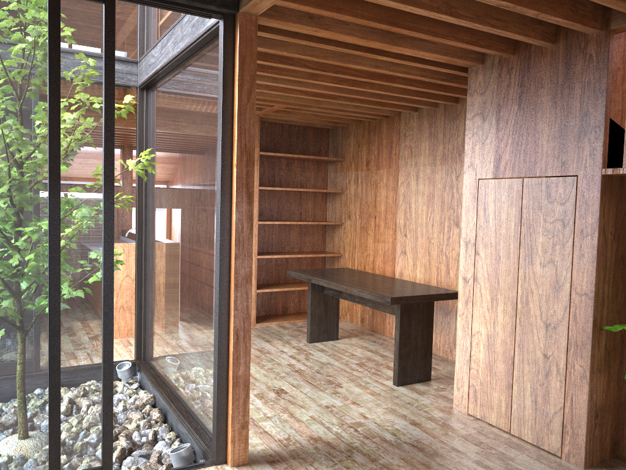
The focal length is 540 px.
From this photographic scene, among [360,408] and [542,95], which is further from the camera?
[360,408]

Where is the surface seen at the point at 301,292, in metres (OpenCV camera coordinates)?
(-0.25, 0.68, 6.71)

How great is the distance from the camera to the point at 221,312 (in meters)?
2.77

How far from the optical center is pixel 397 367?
13.5 ft

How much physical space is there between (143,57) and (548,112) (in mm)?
3009

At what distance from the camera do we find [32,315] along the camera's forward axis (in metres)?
2.32

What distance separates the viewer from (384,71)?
3.73 meters

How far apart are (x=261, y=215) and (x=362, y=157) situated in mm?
1363

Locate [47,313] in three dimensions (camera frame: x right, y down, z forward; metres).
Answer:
(-1.19, 0.33, 2.35)

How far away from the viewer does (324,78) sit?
4.13 meters

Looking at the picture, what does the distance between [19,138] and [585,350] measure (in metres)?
2.91

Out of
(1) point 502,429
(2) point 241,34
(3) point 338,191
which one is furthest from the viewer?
(3) point 338,191

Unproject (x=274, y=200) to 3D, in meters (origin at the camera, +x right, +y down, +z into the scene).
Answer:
(-0.57, -0.45, 6.44)

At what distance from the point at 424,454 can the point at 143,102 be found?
340 cm

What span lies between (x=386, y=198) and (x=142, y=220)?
8.29 ft

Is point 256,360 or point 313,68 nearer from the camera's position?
point 313,68

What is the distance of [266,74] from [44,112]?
1934mm

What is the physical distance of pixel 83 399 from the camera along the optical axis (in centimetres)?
249

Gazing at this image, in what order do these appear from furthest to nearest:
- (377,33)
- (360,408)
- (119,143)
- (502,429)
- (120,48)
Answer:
1. (119,143)
2. (120,48)
3. (360,408)
4. (502,429)
5. (377,33)

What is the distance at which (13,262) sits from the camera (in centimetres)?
227

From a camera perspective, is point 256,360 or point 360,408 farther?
point 256,360

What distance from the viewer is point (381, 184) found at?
19.1 feet

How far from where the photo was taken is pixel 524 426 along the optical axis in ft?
10.5
